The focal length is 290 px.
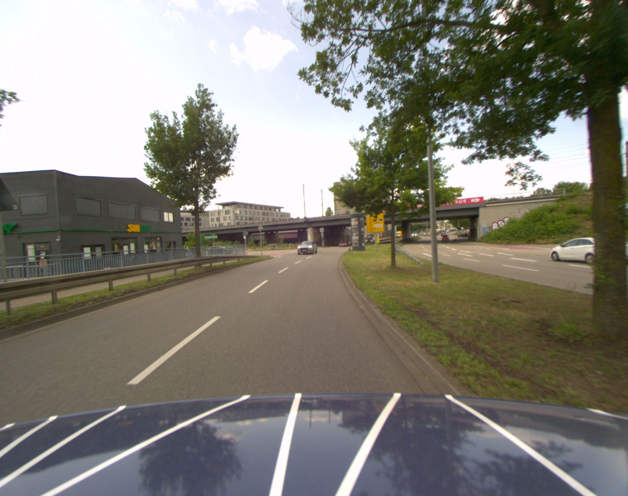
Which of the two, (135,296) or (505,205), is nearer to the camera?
(135,296)

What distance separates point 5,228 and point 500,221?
60454 millimetres

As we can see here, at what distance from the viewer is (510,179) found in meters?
6.17

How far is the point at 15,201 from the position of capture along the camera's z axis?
18200mm

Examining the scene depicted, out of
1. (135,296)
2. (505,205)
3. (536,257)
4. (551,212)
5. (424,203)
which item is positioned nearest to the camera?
(135,296)

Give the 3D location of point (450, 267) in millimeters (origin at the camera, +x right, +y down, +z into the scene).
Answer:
(7969, 1163, 17674)

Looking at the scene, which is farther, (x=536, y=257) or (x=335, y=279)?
(x=536, y=257)

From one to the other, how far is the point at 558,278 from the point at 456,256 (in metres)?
15.2

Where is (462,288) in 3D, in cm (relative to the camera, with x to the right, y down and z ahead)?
(471, 129, 966)

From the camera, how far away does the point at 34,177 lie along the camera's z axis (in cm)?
1813

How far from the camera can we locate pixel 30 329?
17.5 feet

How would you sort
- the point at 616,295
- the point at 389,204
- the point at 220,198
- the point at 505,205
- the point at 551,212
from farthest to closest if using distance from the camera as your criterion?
the point at 505,205, the point at 551,212, the point at 220,198, the point at 389,204, the point at 616,295

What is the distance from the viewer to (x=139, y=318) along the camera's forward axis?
6.65m

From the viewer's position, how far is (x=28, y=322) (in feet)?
18.1

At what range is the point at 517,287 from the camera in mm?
9597

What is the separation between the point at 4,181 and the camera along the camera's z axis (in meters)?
18.2

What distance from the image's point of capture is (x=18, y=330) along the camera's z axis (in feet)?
16.9

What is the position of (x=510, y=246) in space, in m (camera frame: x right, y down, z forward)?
(25.67, -0.14, 39.85)

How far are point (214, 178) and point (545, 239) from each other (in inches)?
1682

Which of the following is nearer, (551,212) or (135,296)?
(135,296)

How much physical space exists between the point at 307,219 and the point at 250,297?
61.5m

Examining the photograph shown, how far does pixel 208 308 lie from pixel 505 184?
739cm

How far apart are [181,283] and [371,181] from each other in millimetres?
9068
